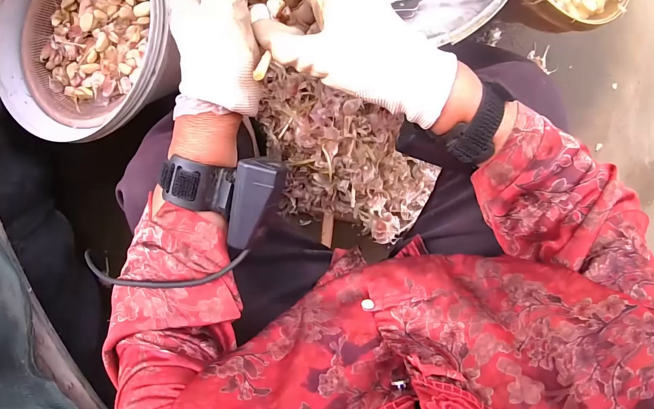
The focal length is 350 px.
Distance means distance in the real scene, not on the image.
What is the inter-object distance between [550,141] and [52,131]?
0.570m

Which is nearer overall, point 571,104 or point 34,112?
point 34,112

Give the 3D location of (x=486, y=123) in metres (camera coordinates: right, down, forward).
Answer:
(0.105, -0.050, 0.209)

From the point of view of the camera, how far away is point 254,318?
0.386 m

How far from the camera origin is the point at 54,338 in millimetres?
327

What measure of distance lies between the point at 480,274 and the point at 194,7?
301 millimetres

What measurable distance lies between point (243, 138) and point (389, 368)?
52.8 centimetres

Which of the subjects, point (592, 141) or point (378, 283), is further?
point (592, 141)

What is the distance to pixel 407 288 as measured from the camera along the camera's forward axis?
28.5cm

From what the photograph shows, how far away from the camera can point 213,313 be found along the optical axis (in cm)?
27.1

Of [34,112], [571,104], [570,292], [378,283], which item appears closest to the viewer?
[570,292]

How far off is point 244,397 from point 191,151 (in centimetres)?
18.0

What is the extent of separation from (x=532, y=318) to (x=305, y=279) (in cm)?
26.7

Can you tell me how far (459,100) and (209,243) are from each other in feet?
0.683

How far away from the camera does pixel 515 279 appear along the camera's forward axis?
0.766 ft

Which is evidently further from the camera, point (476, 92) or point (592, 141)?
point (592, 141)

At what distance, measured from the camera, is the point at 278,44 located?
0.694ft

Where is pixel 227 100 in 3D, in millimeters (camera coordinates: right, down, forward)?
(-67, -70, 223)

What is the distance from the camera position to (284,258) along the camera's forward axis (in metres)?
0.402

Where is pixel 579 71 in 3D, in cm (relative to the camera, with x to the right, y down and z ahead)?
(71.0, -33.6, 73.5)

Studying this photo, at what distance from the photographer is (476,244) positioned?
376mm

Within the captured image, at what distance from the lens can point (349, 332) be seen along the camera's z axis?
0.857 ft

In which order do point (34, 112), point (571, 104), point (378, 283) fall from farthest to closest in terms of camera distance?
point (571, 104) → point (34, 112) → point (378, 283)
